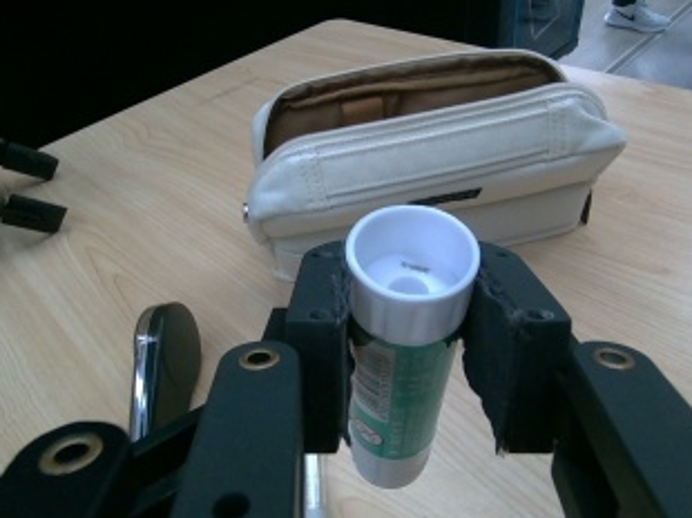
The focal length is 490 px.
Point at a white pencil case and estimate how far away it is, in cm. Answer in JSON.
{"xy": [465, 132], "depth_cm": 23.4}
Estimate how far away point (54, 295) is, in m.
0.339
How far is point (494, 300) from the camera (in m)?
0.082
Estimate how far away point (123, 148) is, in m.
0.488
